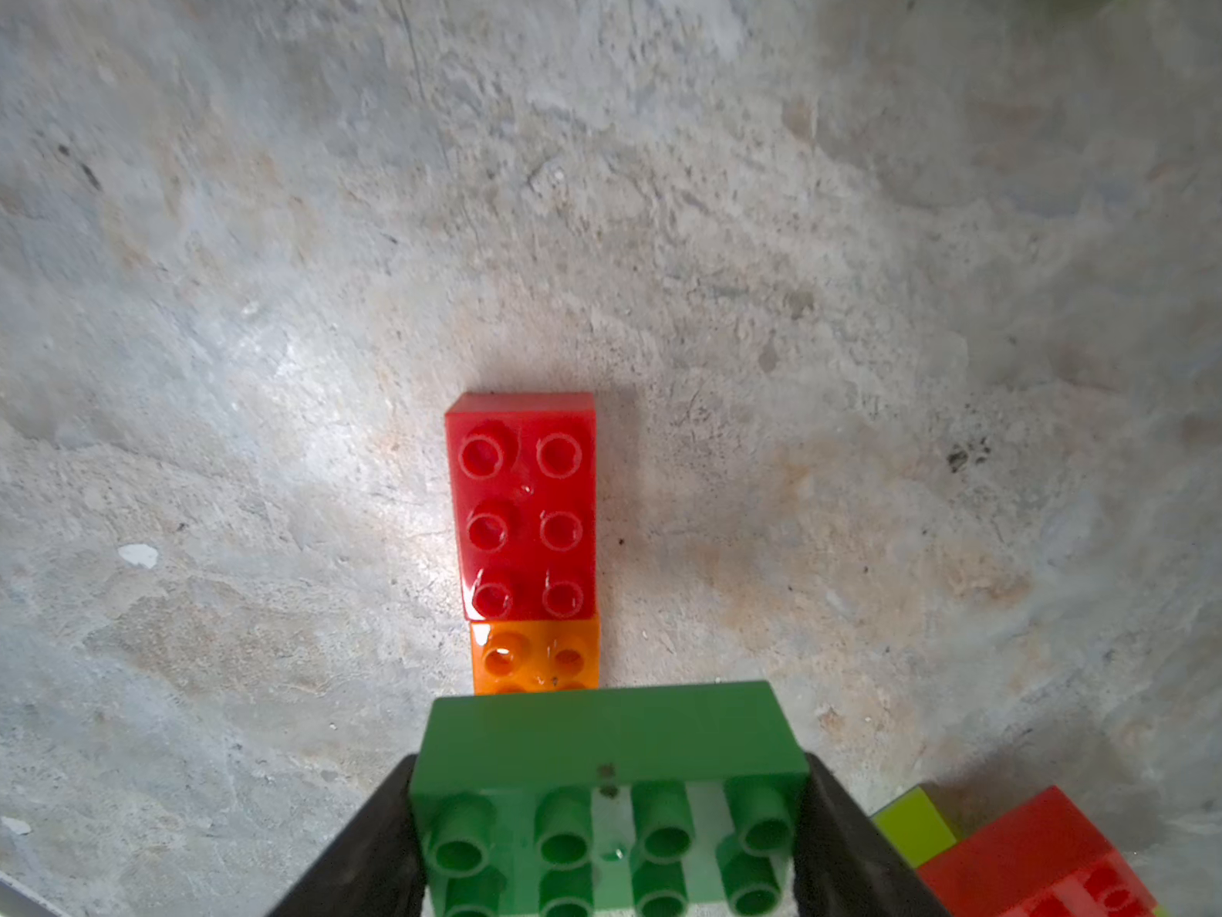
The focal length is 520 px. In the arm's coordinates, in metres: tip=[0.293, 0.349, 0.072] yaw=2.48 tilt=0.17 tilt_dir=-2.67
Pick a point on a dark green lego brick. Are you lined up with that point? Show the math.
Dark green lego brick: pixel (546, 773)
Spot straight below the gripper: (603, 776)
Gap right in the image ~ -0.010 m
Gap up in the image ~ 0.011 m
Image right, in the arm's axes = (cos(yaw), sin(yaw)) = (cos(2.48), sin(2.48)) = (-0.789, 0.614)
Image up, in the arm's axes = (-sin(yaw), cos(yaw)) = (-0.614, -0.789)
Move = gap right * image right + gap up * image up = -0.010 * (-0.789, 0.614) + 0.011 * (-0.614, -0.789) = (0.001, -0.015) m
Goal = tip + move = (0.293, 0.349) + (0.001, -0.015) = (0.294, 0.334) m
Length of the move = sqrt(0.001**2 + (-0.015)**2) = 0.015 m
Lined up (within 0.02 m)? 0.015 < 0.02, so yes
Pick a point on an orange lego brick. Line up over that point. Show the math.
Orange lego brick: pixel (525, 654)
Spot straight below the gripper: (603, 776)
Gap right in the image ~ -0.017 m
Gap up in the image ~ 0.002 m
Image right, in the arm's axes = (cos(yaw), sin(yaw)) = (cos(2.48), sin(2.48)) = (-0.789, 0.614)
Image up, in the arm's axes = (-sin(yaw), cos(yaw)) = (-0.614, -0.789)
Move = gap right * image right + gap up * image up = -0.017 * (-0.789, 0.614) + 0.002 * (-0.614, -0.789) = (0.012, -0.012) m
Goal = tip + move = (0.293, 0.349) + (0.012, -0.012) = (0.305, 0.337) m
Length of the move = sqrt(0.012**2 + (-0.012)**2) = 0.017 m
Lined up to begin with (within 0.02 m)? 0.017 < 0.02, so yes
